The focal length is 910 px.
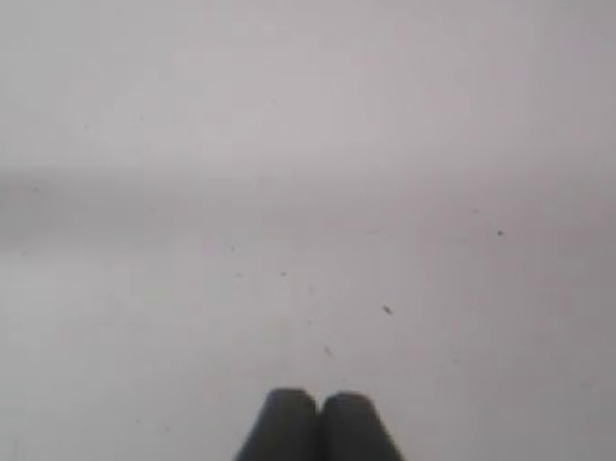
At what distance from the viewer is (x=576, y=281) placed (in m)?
0.40

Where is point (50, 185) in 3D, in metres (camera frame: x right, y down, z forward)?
(-0.124, -0.022, 0.442)

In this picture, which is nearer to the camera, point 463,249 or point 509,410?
point 509,410

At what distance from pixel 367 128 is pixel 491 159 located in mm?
69

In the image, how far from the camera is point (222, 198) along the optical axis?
44.0 centimetres

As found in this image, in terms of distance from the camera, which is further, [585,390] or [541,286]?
[541,286]

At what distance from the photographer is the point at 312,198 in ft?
1.45

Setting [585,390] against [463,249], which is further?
[463,249]

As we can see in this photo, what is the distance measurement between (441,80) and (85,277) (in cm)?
25.9

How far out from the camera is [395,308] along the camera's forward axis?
382 millimetres

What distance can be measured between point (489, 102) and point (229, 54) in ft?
0.53

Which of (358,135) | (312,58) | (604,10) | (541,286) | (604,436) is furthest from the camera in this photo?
(604,10)

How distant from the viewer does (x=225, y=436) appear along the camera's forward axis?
1.065 ft

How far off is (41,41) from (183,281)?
24.6cm

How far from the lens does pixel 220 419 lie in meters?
0.33

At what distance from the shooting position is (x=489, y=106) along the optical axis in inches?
20.61

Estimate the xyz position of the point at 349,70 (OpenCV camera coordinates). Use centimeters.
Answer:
(2.5, -9.7, 55.1)

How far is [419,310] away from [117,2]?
346 mm

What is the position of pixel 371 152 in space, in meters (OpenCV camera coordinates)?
(0.034, -0.041, 0.479)

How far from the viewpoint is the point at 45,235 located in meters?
0.41

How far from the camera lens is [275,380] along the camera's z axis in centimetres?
34.6

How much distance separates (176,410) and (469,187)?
199 mm

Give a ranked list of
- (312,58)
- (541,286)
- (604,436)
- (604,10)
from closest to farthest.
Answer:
(604,436) < (541,286) < (312,58) < (604,10)
